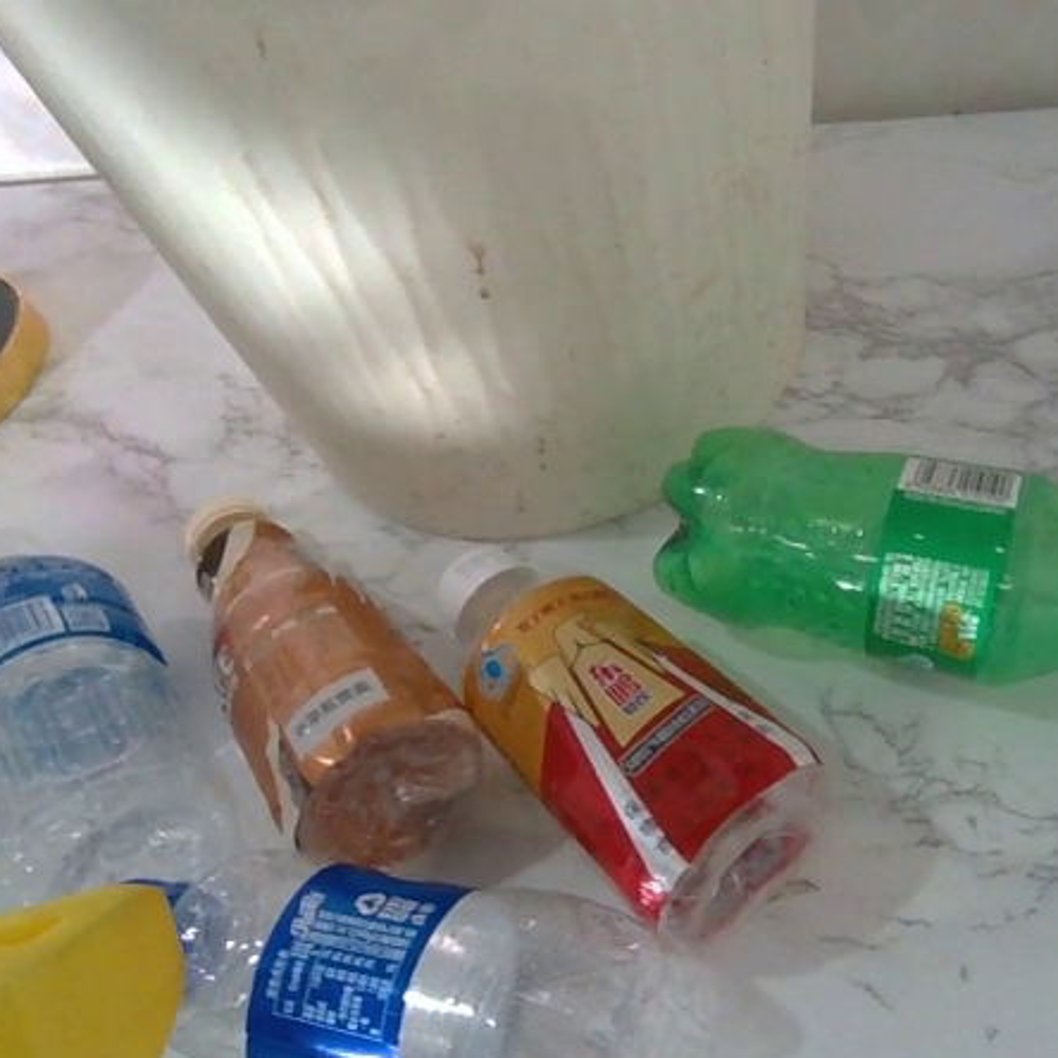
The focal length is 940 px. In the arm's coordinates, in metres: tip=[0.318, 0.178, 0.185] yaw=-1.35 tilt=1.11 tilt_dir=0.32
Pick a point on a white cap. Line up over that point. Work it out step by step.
White cap: pixel (477, 565)
Where the gripper would land: below the picture
Error right in the picture ≈ -0.076 m
Error up in the picture ≈ 0.154 m
Picture right, in the arm's axes = (cos(yaw), sin(yaw)) = (cos(-1.35), sin(-1.35)) = (0.219, -0.976)
Picture up, in the arm's axes = (-sin(yaw), cos(yaw)) = (0.976, 0.219)
Move = error right × picture right + error up × picture up = -0.076 × (0.219, -0.976) + 0.154 × (0.976, 0.219) = (0.134, 0.108) m
Target = tip + move = (0.318, 0.178) + (0.134, 0.108) = (0.452, 0.286) m
Distance to move = √(0.134² + 0.108²) = 0.172 m
Already lined up (within 0.02 m)? 0.172 ≥ 0.02, so no
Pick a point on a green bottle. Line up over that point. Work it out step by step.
Green bottle: pixel (949, 565)
Where the gripper would land: below the picture
Error right in the picture ≈ 0.060 m
Error up in the picture ≈ 0.125 m
Picture right, in the arm's axes = (cos(yaw), sin(yaw)) = (cos(-1.35), sin(-1.35)) = (0.219, -0.976)
Picture up, in the arm's axes = (-sin(yaw), cos(yaw)) = (0.976, 0.219)
Move = error right × picture right + error up × picture up = 0.060 × (0.219, -0.976) + 0.125 × (0.976, 0.219) = (0.135, -0.031) m
Target = tip + move = (0.318, 0.178) + (0.135, -0.031) = (0.453, 0.147) m
Distance to move = √(0.135² + (-0.031)²) = 0.139 m
Already lined up (within 0.02 m)? 0.139 ≥ 0.02, so no
